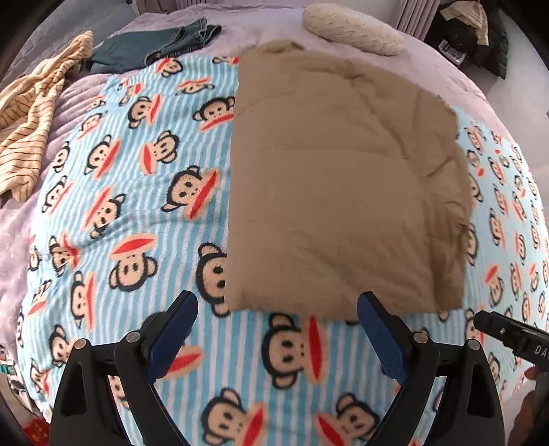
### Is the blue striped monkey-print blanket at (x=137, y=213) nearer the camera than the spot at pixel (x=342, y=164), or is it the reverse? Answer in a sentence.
The spot at pixel (x=342, y=164) is closer to the camera.

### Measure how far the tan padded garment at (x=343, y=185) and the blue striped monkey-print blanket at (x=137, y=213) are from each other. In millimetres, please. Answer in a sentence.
My estimate is 240 millimetres.

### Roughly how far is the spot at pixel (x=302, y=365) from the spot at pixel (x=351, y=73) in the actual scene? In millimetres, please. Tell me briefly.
Just about 316 millimetres.

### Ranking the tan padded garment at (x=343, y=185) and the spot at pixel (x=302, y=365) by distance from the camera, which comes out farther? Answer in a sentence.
The spot at pixel (x=302, y=365) lies farther out.

